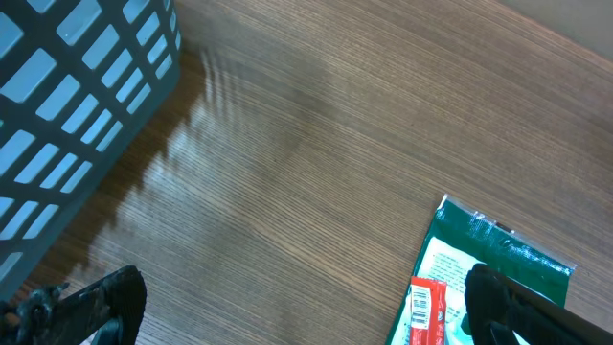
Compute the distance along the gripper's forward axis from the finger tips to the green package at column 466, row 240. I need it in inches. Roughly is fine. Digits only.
6
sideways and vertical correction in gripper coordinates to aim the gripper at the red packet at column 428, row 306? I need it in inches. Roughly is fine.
4 to the right, then 6 down
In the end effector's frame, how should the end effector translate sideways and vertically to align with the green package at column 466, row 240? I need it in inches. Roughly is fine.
6 to the right, then 4 down
